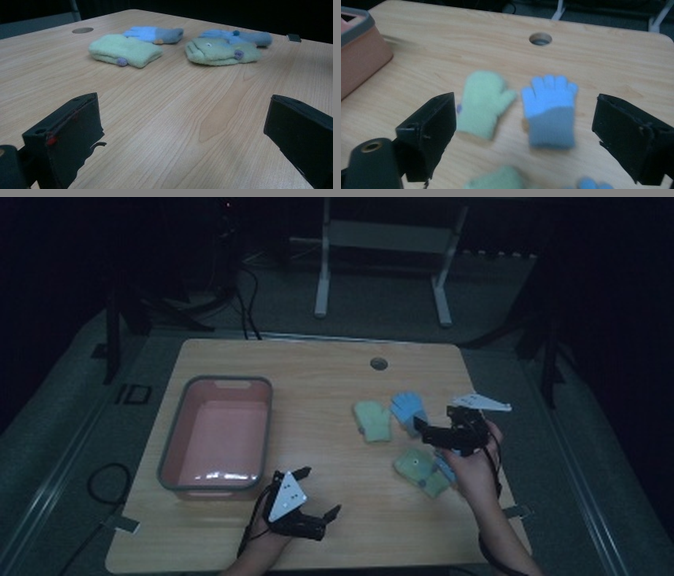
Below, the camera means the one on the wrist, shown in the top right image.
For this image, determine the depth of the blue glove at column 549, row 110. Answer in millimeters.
I'd estimate 246 millimeters.
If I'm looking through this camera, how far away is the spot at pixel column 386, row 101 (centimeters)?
29.5 centimeters.
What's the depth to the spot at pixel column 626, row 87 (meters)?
0.274 meters from the camera.
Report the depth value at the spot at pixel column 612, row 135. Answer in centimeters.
The spot at pixel column 612, row 135 sits about 7.7 centimeters away.
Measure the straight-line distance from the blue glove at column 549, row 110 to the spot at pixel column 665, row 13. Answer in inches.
About 62.6 inches apart.
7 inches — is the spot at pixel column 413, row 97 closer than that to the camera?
no
